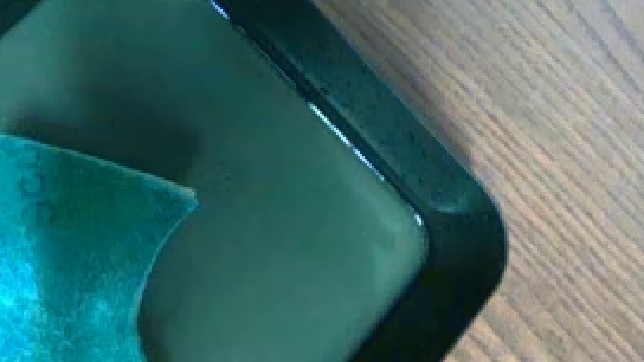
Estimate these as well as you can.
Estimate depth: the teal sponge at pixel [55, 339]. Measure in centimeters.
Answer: 21.8 centimeters.
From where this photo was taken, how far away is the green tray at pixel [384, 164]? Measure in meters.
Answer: 0.296 meters.
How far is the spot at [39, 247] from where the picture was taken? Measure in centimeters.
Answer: 21.7 centimeters.
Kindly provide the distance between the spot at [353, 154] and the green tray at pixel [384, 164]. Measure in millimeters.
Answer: 12 millimeters.
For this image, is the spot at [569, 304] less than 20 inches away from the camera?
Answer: Yes.
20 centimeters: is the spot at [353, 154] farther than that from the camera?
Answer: Yes.
